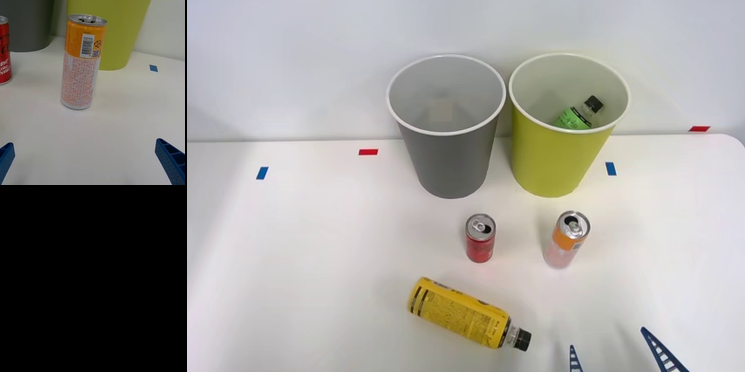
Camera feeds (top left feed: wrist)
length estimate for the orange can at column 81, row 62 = 13.9 centimetres.
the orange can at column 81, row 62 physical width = 5.0 centimetres.
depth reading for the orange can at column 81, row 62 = 25.1 centimetres.
